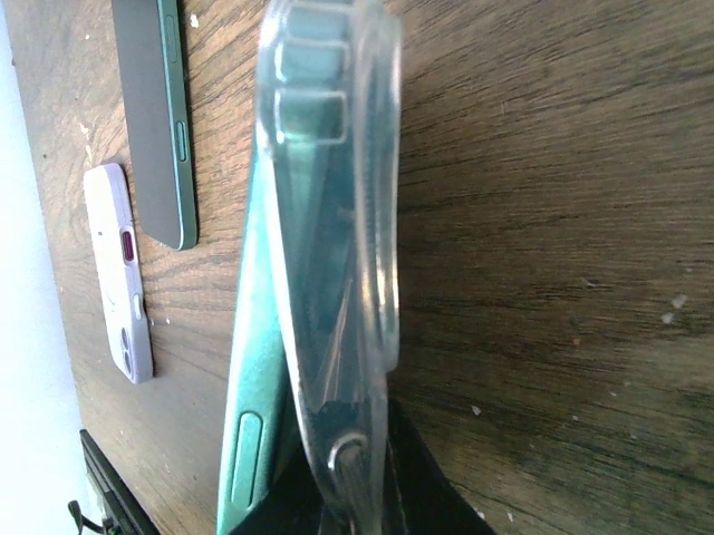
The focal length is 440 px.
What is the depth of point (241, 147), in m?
0.163
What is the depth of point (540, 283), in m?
0.085
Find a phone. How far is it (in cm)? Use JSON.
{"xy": [105, 183], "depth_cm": 28.0}
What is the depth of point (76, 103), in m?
0.356
